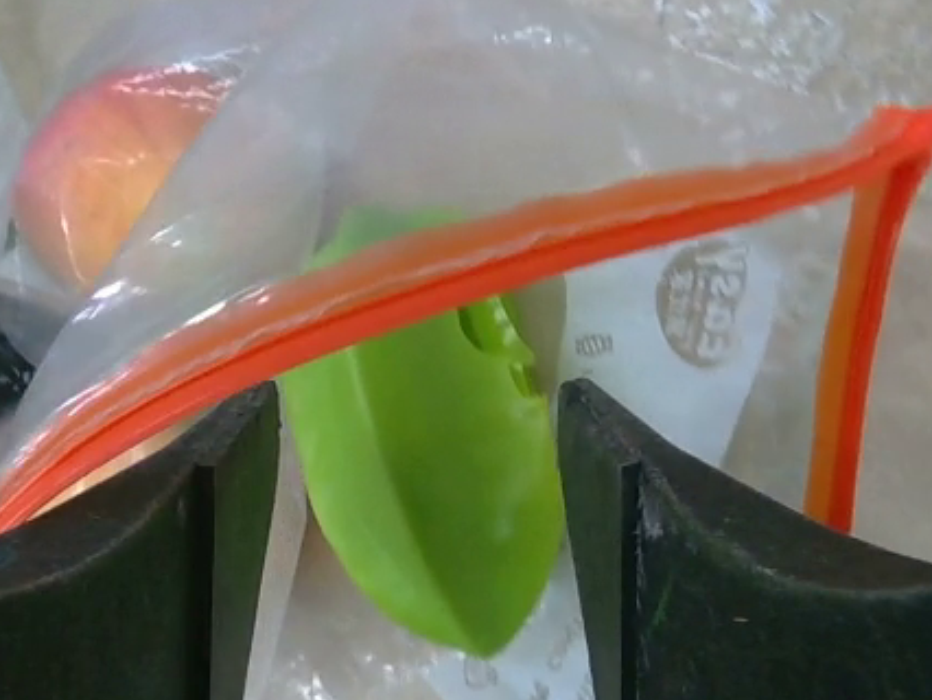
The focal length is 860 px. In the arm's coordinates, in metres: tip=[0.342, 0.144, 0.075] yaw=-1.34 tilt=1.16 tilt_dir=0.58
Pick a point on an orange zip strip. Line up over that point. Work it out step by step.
Orange zip strip: at (475, 267)
Spot straight below the gripper: (525, 400)
Error right in the image ≈ 0.008 m, after correcting for the viewing angle (in raw pixels, the point is left of the landing spot)
Error up in the image ≈ 0.022 m
Image right, in the arm's axes = (cos(yaw), sin(yaw)) = (cos(-1.34), sin(-1.34)) = (0.229, -0.973)
Image up, in the arm's axes = (-sin(yaw), cos(yaw)) = (0.973, 0.229)
Move = error right × image right + error up × image up = 0.008 × (0.229, -0.973) + 0.022 × (0.973, 0.229) = (0.023, -0.003) m
Target = tip + move = (0.342, 0.144) + (0.023, -0.003) = (0.365, 0.141) m
Distance to move = √(0.023² + (-0.003)²) = 0.023 m
Lined up before the move (within 0.02 m)? 0.023 ≥ 0.02, so no
